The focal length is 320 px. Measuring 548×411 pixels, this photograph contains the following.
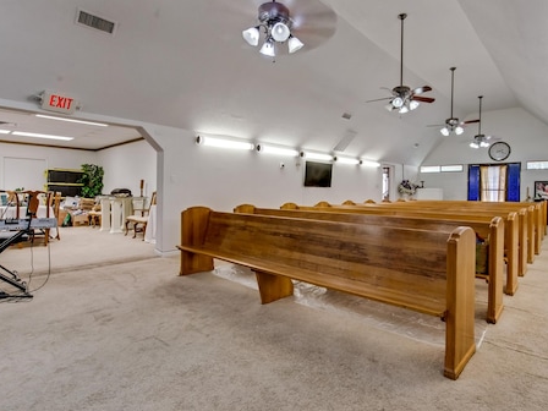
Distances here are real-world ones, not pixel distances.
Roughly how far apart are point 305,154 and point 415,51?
10.8 ft

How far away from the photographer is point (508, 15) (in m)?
2.74

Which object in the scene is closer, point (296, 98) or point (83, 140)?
point (296, 98)

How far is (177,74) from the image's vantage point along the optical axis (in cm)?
459

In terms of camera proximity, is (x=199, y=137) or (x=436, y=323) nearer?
(x=436, y=323)

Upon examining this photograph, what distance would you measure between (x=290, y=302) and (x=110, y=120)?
149 inches

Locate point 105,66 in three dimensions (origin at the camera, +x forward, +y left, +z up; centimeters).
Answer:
(415, 196, 166)

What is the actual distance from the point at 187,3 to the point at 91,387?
3.59 metres

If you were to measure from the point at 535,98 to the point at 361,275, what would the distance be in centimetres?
623

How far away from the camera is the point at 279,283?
3.09 metres

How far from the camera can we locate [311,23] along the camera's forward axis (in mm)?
2232

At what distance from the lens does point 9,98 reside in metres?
4.22

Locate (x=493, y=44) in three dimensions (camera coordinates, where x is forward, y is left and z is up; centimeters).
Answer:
(412, -314, 229)

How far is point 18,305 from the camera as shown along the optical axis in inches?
132

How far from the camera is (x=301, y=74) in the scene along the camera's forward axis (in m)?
5.30

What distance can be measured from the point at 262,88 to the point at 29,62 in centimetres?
287

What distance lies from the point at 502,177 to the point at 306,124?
787 centimetres

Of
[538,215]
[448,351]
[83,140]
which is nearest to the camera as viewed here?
[448,351]

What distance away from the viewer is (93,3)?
3.38 meters

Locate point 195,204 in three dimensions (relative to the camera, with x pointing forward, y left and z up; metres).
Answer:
(5.85, 1.31, 0.01)

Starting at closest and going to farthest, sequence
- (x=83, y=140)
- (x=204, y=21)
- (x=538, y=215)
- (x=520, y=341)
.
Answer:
(x=520, y=341)
(x=204, y=21)
(x=538, y=215)
(x=83, y=140)

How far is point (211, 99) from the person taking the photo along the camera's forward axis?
521 cm

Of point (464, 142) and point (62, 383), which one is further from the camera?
point (464, 142)
